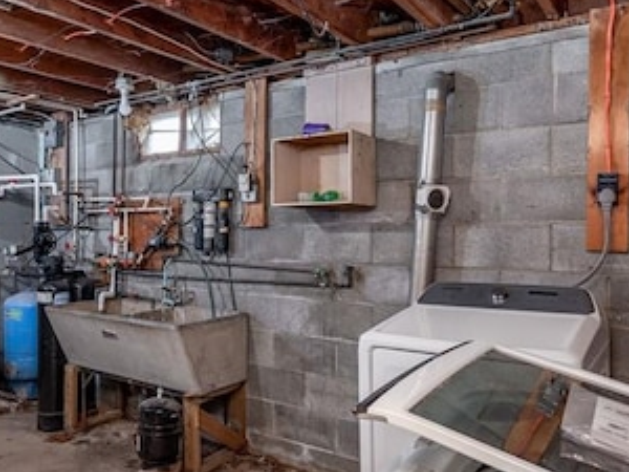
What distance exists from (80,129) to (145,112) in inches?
28.8

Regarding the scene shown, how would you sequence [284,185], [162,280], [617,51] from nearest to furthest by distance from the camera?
[617,51] < [284,185] < [162,280]

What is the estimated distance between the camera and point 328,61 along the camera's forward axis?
10.4 ft

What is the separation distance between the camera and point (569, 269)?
2.63m

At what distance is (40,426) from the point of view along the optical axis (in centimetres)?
372

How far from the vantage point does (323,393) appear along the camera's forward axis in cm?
322

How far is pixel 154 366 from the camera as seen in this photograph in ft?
10.3

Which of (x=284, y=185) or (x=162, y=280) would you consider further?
(x=162, y=280)

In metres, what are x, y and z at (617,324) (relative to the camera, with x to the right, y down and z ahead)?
(1.23, 0.36, 2.56)

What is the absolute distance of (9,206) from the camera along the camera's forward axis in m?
4.63

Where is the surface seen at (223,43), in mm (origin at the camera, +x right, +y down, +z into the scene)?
(-537, -1104, 3219)

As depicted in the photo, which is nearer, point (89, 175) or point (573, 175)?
point (573, 175)

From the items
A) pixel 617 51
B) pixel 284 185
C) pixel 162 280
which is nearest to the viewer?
pixel 617 51

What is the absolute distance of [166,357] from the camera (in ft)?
10.0

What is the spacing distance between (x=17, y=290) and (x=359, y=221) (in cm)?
314

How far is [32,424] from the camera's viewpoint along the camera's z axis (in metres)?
3.82

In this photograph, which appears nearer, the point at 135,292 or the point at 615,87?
the point at 615,87

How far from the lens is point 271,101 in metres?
3.41

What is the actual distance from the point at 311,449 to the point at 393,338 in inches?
57.9

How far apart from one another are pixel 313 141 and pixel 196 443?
176 centimetres

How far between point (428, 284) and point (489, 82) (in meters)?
0.98

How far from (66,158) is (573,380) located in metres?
4.05

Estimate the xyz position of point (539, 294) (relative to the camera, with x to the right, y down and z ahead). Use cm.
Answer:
(84, 22, 232)
